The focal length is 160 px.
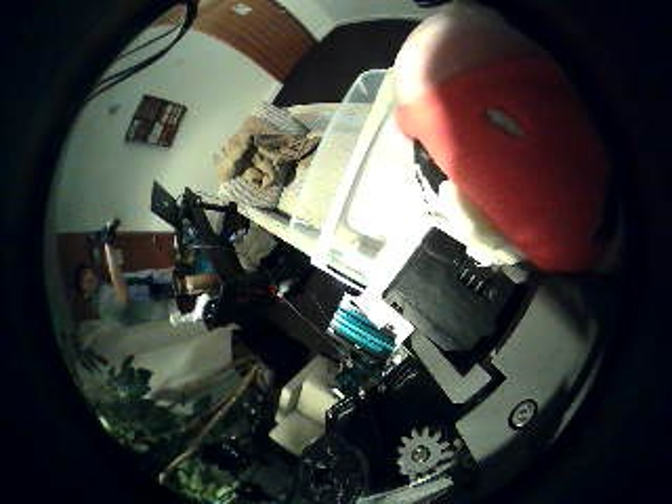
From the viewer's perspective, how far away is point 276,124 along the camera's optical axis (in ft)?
2.528

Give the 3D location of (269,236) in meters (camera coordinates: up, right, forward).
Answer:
(0.097, -0.509, 1.226)

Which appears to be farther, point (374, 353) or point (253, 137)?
point (253, 137)

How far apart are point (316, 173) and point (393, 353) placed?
0.551 m

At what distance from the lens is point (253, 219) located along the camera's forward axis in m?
0.914

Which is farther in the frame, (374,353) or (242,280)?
(242,280)

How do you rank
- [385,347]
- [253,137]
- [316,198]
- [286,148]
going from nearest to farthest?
[316,198], [385,347], [253,137], [286,148]

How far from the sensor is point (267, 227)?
0.847 metres

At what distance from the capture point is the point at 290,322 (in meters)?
1.518

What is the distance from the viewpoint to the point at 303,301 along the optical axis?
143.4 centimetres

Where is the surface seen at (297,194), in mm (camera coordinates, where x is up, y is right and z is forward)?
(343, -224, 955)

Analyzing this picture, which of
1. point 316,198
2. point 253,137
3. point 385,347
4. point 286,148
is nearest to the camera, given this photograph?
point 316,198

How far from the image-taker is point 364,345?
18.84 inches

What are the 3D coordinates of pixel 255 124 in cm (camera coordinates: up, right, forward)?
(70.9, -44.3, 69.5)

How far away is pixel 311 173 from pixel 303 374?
1382mm

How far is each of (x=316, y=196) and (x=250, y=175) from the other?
67.4 centimetres

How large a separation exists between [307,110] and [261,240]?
3.270 ft

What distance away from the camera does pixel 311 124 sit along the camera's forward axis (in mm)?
850

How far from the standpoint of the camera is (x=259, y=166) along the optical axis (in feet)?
2.527

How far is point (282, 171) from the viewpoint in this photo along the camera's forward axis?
937mm

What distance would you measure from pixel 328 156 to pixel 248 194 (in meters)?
0.765

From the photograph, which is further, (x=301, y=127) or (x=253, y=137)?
(x=301, y=127)

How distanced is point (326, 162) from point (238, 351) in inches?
68.19
